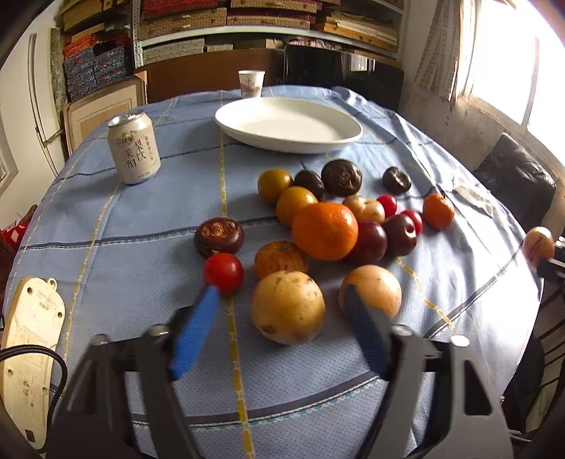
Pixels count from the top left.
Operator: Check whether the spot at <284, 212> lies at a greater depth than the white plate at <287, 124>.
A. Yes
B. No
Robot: B. No
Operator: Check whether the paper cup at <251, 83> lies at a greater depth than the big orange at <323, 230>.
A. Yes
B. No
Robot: A. Yes
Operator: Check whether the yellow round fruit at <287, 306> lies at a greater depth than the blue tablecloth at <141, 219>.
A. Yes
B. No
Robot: B. No
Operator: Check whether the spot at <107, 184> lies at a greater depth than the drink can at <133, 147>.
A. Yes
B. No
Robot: A. Yes
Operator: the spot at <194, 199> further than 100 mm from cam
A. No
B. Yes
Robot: B. Yes
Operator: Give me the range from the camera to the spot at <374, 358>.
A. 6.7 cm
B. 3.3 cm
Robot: A. 6.7 cm
